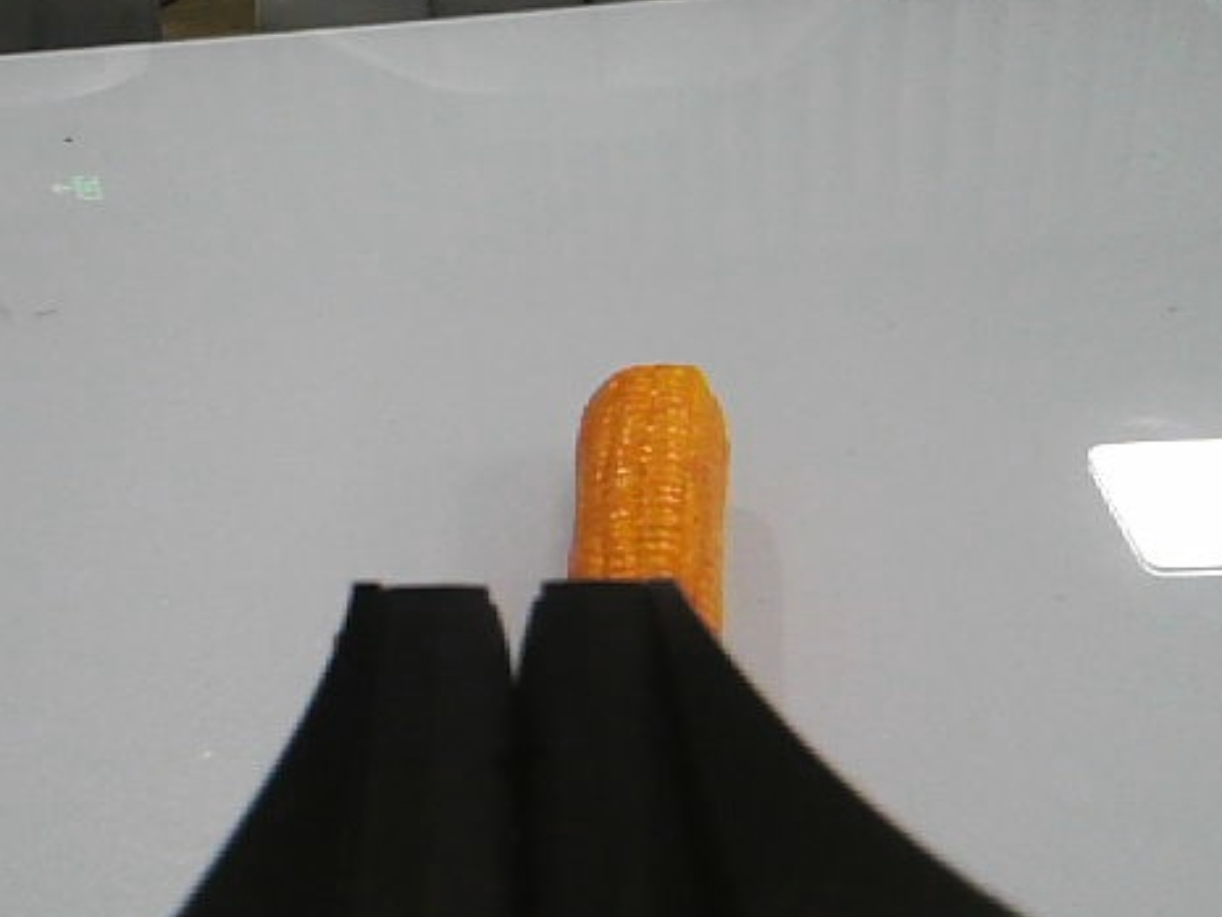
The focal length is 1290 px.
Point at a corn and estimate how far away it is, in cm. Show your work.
Location: (653, 479)
Edge pixels: (578, 492), (730, 499)
Size in the image = √((730 - 578)² + (499 - 492)²) = 152 px
True size ≈ 4.1 cm
Depth = focal length · true size / size in the image = 1290 · 4.1 / 152 = 34.8 cm
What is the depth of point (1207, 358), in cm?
44.1
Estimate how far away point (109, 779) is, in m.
0.33
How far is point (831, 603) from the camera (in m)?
0.36
